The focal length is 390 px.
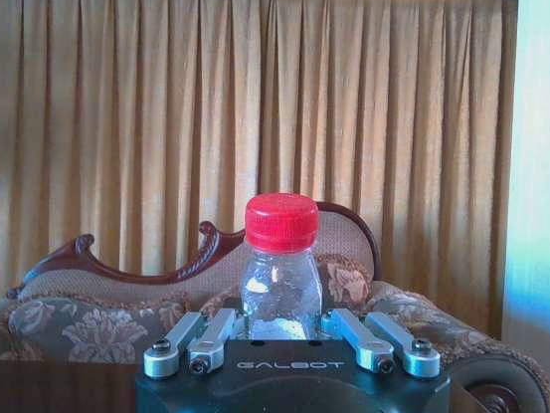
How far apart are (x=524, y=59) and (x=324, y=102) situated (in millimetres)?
1029

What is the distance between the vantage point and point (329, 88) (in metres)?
2.416

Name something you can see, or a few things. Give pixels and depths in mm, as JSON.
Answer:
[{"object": "sofa", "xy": [63, 322], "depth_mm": 1457}]

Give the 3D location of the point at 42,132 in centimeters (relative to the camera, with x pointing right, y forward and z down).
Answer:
(-138.3, 225.2, -43.8)

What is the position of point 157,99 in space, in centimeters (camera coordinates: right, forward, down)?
(-69.6, 229.1, -63.7)

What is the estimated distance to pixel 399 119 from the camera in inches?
96.14

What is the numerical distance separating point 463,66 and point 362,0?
749 millimetres

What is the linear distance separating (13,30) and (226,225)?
66.71 inches

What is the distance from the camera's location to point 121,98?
7.488 ft

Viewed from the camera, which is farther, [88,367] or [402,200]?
[402,200]

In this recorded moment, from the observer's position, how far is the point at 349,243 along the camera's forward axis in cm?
177.8

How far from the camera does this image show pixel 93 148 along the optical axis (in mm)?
2270

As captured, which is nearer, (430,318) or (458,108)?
(430,318)

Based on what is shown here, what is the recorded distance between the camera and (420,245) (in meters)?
2.466

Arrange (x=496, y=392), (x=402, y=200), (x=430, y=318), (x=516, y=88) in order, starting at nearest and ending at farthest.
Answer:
(x=496, y=392), (x=430, y=318), (x=516, y=88), (x=402, y=200)

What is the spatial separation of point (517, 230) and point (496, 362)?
1233 millimetres

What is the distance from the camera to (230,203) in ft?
7.704

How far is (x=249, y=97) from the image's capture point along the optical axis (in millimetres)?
2310
